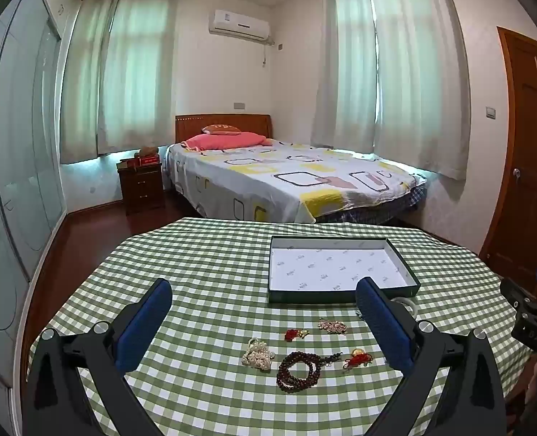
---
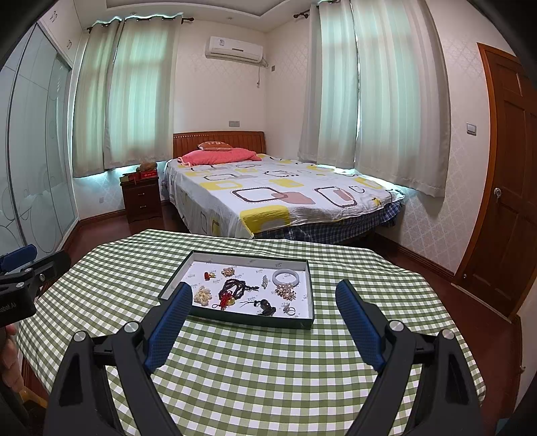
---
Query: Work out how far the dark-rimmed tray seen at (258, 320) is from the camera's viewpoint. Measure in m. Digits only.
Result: 0.37
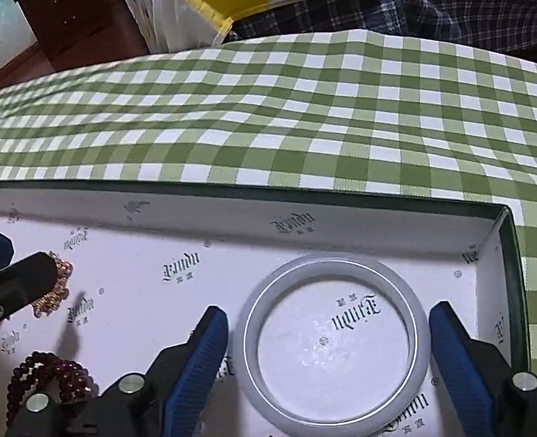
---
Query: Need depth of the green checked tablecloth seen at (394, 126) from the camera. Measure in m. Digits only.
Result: 0.19
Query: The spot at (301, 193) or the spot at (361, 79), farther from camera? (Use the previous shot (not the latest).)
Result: spot at (361, 79)
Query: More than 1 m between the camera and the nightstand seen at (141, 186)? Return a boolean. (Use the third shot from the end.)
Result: true
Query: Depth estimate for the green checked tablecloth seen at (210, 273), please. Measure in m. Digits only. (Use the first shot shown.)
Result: 0.47
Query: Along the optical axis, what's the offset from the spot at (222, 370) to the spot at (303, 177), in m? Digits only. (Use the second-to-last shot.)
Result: 1.22
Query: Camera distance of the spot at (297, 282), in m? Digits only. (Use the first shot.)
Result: 0.45
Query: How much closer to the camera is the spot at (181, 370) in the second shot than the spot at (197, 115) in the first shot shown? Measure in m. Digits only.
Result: 2.07
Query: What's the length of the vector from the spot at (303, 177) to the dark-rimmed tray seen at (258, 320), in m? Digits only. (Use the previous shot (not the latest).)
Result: 1.31
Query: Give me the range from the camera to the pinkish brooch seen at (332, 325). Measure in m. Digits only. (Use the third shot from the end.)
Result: 0.34
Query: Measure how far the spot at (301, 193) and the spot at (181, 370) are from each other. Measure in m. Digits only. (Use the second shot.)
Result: 0.98
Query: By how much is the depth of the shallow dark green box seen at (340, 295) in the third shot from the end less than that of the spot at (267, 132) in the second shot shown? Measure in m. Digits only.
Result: 2.47
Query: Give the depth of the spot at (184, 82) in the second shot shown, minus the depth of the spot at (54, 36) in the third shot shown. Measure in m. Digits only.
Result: 0.50
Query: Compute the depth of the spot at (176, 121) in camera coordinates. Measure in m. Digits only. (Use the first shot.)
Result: 2.19
